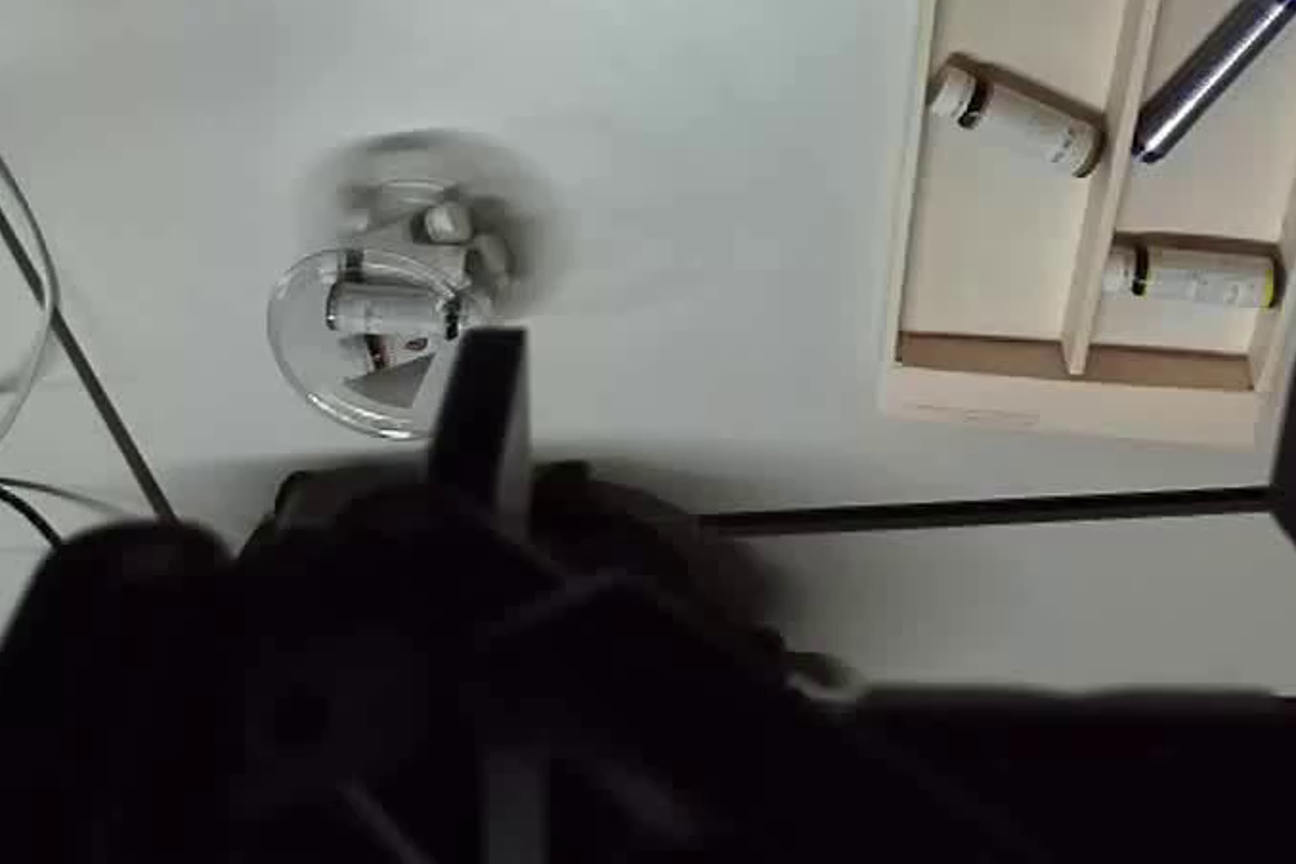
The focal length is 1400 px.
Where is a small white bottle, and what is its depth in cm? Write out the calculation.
Position in the image: (1165, 274)
Opposite edges: (1106, 266), (1277, 283)
Size in the image = √((1277 − 1106)² + (283 − 266)²) = 172 px
Real size ≈ 7.6 cm
Depth = focal length × real size / size in the image = 1400 × 7.6 / 172 = 61.9 cm
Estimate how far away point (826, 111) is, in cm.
65.9
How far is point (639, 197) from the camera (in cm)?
70.3
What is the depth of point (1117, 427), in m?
0.70
